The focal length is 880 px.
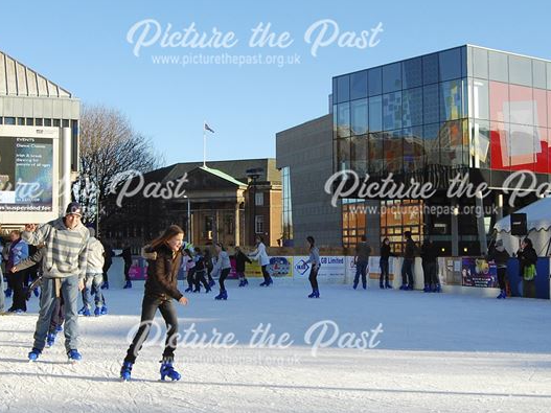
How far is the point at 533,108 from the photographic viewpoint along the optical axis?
4490 centimetres

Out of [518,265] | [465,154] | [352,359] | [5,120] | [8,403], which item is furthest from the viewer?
[5,120]

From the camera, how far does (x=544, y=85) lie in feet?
150

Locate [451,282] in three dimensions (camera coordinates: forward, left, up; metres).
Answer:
(26.16, -5.18, -2.25)

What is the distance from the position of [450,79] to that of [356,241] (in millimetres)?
9842

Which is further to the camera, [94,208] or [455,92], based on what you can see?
[94,208]

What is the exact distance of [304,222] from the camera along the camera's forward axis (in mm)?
79037

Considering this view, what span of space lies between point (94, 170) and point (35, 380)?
4759cm

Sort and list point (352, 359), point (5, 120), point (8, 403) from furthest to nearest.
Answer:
1. point (5, 120)
2. point (352, 359)
3. point (8, 403)

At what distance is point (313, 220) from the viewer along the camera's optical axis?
7711 centimetres

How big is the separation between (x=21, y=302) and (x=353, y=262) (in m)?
18.3

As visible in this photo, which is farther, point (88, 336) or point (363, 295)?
point (363, 295)

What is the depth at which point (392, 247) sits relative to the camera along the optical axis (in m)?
43.2

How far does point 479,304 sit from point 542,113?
2764cm

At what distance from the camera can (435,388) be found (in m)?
7.99

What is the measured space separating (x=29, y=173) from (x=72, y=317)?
78.5 feet

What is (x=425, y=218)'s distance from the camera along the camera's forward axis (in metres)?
43.7

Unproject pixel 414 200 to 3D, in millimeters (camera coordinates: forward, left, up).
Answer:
(44185, -6939, 317)

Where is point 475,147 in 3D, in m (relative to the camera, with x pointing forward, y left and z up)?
(42.33, -9.54, 2.80)

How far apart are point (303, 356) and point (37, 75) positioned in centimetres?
4448

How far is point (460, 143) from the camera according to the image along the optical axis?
4250 cm

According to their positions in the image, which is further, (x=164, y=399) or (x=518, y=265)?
(x=518, y=265)

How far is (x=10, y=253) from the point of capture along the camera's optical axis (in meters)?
16.9
